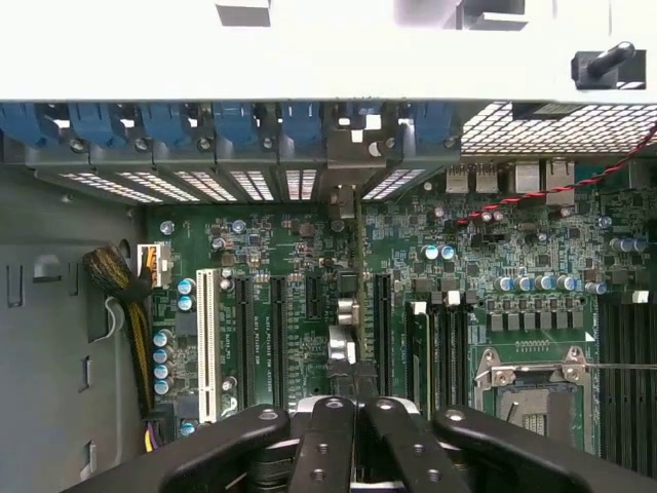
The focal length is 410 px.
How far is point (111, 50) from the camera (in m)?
0.090
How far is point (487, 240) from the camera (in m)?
0.237
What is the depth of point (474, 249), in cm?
24.8
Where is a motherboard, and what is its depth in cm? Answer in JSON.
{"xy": [475, 312], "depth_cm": 24.9}
